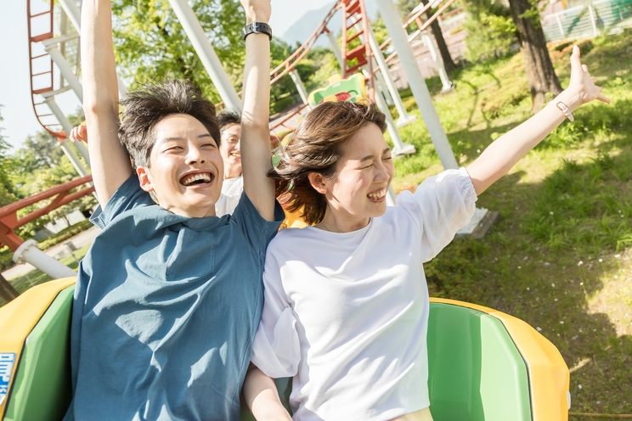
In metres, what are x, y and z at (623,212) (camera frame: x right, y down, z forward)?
(1.95, 0.01, 3.01)

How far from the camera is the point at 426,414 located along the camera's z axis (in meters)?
1.32

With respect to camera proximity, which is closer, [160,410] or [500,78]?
[160,410]

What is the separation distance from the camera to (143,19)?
33.0ft

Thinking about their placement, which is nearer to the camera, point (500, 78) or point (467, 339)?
point (467, 339)

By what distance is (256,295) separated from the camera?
1399mm

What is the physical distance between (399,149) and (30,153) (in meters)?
54.9

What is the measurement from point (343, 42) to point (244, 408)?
572 centimetres

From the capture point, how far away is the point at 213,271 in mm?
1374

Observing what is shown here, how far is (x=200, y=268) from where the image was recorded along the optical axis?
138cm

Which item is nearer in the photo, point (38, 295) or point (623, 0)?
point (38, 295)

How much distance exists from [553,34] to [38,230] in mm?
24381

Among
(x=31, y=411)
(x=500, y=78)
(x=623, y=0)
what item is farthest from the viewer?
(x=623, y=0)

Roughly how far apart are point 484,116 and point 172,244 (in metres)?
5.48

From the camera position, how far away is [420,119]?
7.48m

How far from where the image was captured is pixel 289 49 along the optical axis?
32406mm

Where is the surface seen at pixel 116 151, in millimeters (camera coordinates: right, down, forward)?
(-658, -195, 1562)

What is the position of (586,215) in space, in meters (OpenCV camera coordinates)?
(1.82, 0.03, 3.18)

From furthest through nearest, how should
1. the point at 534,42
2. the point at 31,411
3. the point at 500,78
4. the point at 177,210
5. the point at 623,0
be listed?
the point at 623,0 > the point at 500,78 > the point at 534,42 > the point at 177,210 > the point at 31,411

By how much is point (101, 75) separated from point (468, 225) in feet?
8.97

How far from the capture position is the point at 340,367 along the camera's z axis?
4.30ft

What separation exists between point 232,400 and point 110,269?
1.75ft

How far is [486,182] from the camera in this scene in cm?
143
